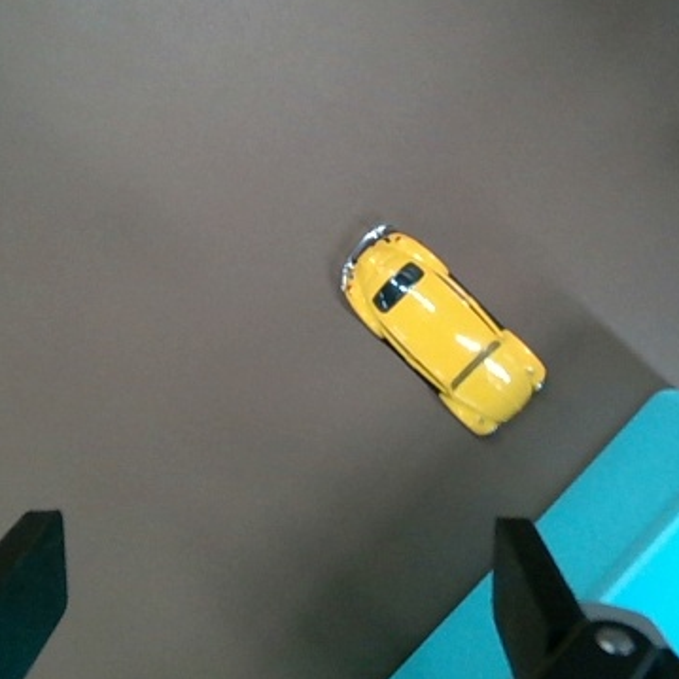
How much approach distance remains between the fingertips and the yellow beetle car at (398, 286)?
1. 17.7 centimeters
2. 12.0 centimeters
1.
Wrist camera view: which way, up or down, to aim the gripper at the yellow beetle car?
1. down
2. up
2.
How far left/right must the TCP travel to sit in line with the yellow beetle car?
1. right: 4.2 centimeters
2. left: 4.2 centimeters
1.
